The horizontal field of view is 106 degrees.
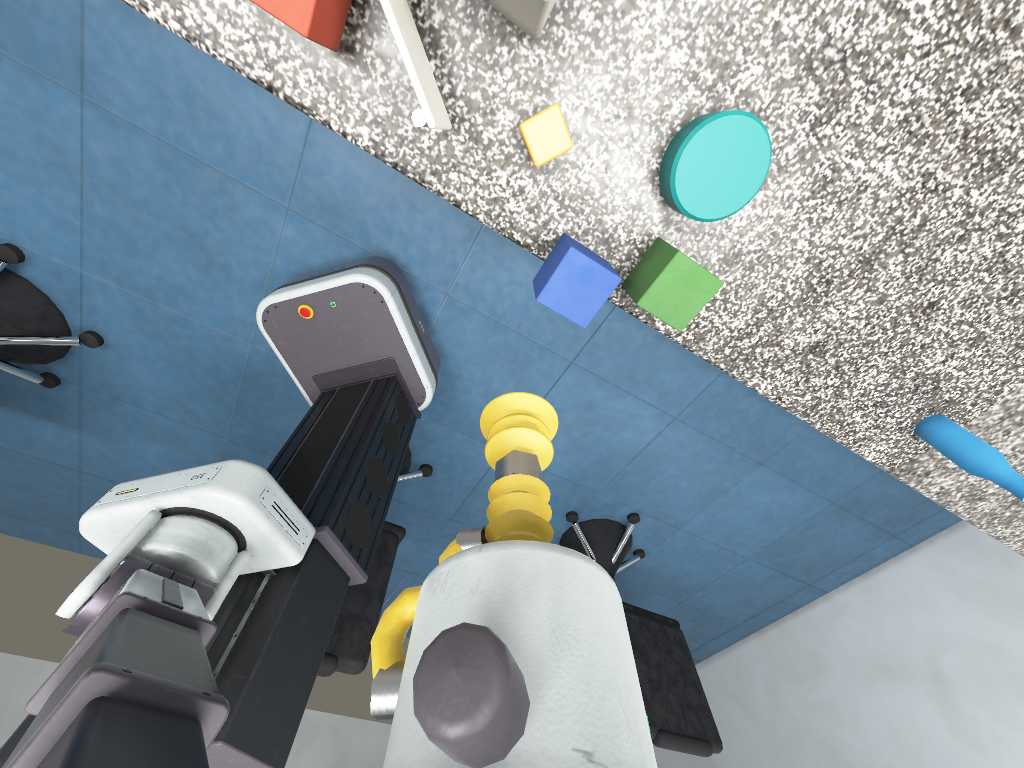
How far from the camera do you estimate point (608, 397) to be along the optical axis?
5.844 feet

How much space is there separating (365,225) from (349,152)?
22.1cm

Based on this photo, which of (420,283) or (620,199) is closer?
(620,199)

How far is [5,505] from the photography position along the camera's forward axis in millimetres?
2123

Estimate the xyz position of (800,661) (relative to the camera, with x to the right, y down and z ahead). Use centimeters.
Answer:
(197.4, 189.9, 266.6)

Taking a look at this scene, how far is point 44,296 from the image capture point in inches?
58.38

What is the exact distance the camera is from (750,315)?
67.8cm

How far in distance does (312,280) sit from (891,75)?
4.567ft

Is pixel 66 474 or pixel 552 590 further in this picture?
pixel 66 474

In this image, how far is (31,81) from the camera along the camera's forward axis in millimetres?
1144

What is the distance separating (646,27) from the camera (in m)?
0.473

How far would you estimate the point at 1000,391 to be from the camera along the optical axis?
0.771 m

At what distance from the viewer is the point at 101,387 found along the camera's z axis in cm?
172.0

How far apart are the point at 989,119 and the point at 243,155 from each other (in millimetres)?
1715

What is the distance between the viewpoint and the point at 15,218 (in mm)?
1344

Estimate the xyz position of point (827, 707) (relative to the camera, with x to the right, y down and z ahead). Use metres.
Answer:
(1.981, 2.032, 2.447)

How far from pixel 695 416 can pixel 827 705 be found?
2.258 metres

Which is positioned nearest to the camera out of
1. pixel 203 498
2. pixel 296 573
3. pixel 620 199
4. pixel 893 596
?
pixel 620 199

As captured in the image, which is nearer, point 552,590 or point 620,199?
point 552,590

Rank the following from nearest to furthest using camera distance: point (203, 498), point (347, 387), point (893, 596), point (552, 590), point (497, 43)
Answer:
point (552, 590) < point (497, 43) < point (203, 498) < point (347, 387) < point (893, 596)

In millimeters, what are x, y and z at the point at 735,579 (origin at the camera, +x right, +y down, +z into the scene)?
(1488, 1301, 2593)

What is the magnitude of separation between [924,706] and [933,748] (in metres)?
0.176

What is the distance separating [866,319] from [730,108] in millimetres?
450
